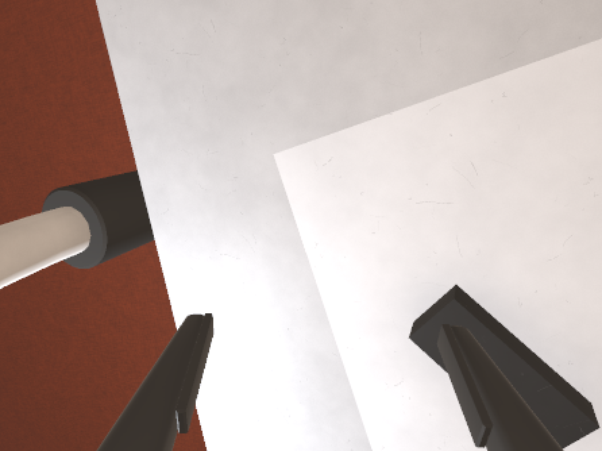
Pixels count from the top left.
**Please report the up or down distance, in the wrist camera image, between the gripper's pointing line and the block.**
Down by 158 mm

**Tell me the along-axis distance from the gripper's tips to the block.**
About 154 mm

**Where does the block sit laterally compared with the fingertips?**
Right by 150 mm

